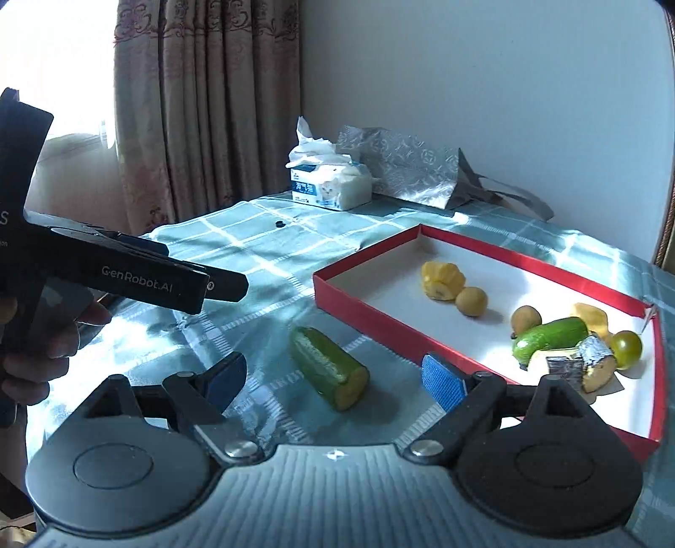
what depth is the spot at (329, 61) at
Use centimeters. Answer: Somewhere near 94.2 cm.
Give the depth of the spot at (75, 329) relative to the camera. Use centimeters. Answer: Depth: 14.2 cm.
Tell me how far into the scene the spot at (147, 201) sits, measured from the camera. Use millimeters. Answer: 848 mm from the camera.
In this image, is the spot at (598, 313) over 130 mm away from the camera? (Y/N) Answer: Y
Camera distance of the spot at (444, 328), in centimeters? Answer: The spot at (444, 328) sits about 25.7 cm away.
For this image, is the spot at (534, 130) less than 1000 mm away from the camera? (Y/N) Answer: Y
